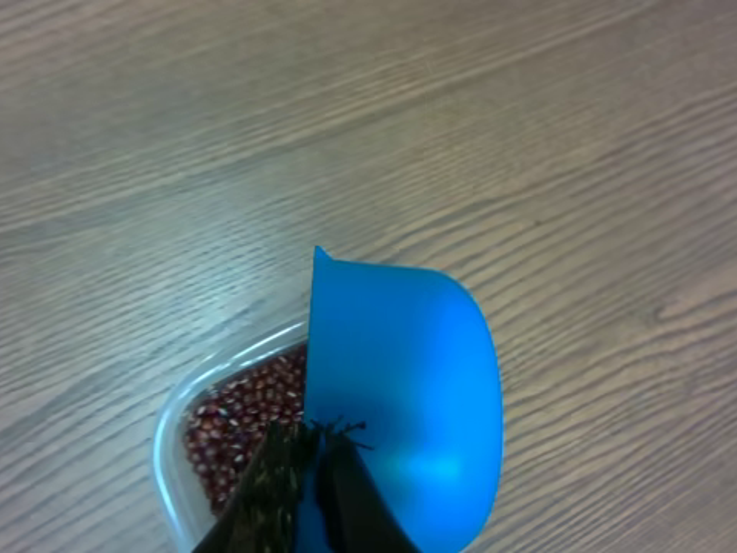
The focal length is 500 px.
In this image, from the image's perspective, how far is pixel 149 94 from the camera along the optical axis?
0.308 m

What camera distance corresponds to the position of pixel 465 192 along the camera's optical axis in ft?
1.130

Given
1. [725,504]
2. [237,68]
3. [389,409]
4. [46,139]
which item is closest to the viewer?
[389,409]

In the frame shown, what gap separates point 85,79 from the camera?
30.0 centimetres

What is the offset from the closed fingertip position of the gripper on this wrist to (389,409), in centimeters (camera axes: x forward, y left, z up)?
(0.1, -1.3, 0.9)

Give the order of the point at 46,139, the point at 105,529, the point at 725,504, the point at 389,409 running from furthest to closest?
the point at 725,504 > the point at 46,139 > the point at 105,529 > the point at 389,409

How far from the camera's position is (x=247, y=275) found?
0.303 m

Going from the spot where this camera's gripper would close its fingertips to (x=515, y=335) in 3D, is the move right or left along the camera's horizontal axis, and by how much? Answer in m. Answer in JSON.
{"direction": "right", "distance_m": 0.104}

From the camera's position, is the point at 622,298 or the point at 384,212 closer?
the point at 384,212

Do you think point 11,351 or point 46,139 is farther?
point 46,139

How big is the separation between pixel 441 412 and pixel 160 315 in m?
0.235

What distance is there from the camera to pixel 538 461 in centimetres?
32.3

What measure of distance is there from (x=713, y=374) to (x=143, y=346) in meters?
0.376

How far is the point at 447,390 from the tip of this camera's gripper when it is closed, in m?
0.028

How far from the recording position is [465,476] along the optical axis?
3.73 inches

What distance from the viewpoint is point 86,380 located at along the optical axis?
271 millimetres

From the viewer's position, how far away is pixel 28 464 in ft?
0.843

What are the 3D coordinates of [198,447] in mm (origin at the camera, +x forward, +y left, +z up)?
(239, 84, -84)

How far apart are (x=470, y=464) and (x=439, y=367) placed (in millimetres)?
19

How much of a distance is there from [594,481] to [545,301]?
0.117 metres

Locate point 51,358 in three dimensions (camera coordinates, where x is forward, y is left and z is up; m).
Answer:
(0.269, 0.182, -0.047)

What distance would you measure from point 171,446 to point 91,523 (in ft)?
0.331

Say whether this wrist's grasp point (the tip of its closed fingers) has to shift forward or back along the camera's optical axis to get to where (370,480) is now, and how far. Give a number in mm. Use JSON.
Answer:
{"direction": "back", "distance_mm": 22}

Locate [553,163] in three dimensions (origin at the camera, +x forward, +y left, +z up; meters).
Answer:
(0.364, -0.129, 0.080)

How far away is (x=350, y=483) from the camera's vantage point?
70 mm

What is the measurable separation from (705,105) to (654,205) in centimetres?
9.8
